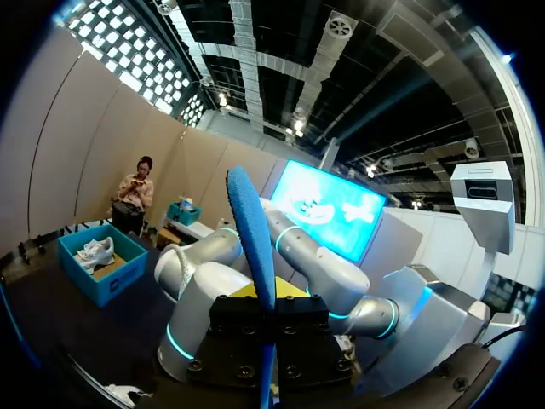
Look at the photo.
measured depth of pixel (x=182, y=102): 545 cm.
line length pixel (x=361, y=128) to pixel (x=182, y=102): 655 cm.
pixel (x=361, y=128) depth from viewpoint: 495 cm.
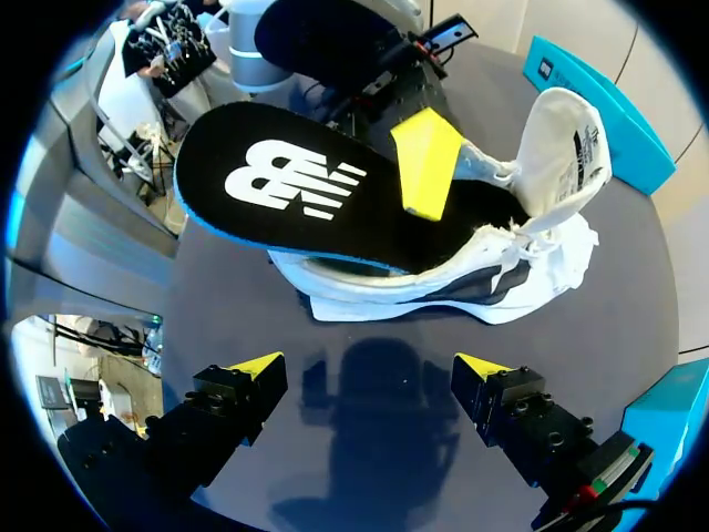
measured depth of pixel (x=427, y=292): 13 cm.
line length pixel (x=468, y=389) to pixel (x=443, y=410): 11 cm.
pixel (x=468, y=389) depth from viewpoint: 9 cm.
